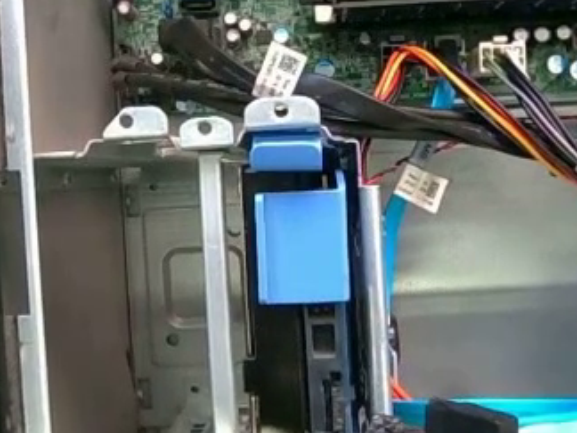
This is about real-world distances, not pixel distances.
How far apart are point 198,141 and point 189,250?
163mm

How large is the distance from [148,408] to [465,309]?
0.150 metres

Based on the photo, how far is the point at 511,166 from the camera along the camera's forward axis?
0.315 meters

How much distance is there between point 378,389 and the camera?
177 mm

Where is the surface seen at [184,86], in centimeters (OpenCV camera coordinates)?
(-3.7, -4.6, 25.1)

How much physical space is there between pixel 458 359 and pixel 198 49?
18.1 cm

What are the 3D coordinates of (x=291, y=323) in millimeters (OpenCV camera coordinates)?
(1, 25, 170)

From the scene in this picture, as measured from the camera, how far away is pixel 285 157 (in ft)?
0.522

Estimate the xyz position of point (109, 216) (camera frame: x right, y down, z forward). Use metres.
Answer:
(-0.076, 0.000, 0.300)

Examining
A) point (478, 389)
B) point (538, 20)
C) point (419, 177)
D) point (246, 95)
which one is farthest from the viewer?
point (478, 389)

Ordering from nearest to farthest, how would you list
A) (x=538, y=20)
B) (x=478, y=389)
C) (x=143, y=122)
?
1. (x=143, y=122)
2. (x=538, y=20)
3. (x=478, y=389)

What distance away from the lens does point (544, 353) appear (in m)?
0.319

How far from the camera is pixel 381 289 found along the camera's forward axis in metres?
0.178

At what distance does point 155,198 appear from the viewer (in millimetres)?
320

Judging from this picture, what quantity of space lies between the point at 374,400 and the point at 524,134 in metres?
0.117

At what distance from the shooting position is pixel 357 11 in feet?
0.893

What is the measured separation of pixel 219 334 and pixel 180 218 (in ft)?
0.514

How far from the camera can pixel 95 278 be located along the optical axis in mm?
273

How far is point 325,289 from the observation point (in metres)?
0.164

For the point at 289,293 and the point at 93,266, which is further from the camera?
the point at 93,266

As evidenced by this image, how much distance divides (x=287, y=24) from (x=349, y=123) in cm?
7.7

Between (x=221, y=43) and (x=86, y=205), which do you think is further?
(x=221, y=43)
